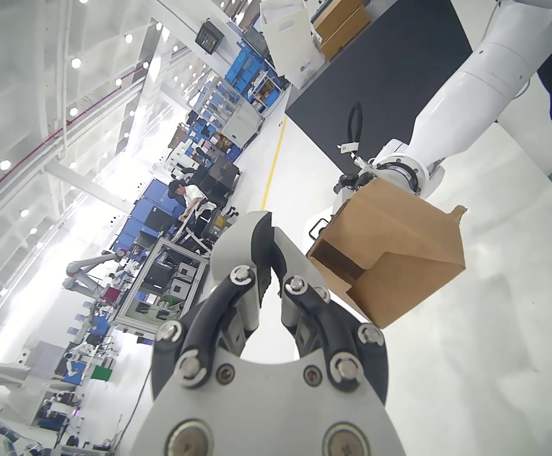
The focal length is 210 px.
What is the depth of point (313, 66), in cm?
95.6
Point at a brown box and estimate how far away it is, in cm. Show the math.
Position in the image: (390, 249)
Edge pixels: (356, 192), (431, 294)
Apparent size = √((431 − 356)² + (294 − 192)²) = 127 px
Physical size ≈ 8.7 cm
Distance from the camera = focal length × physical size ÷ apparent size = 210 × 8.7 ÷ 127 = 14.4 cm
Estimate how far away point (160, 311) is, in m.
2.740
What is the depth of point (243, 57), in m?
5.813
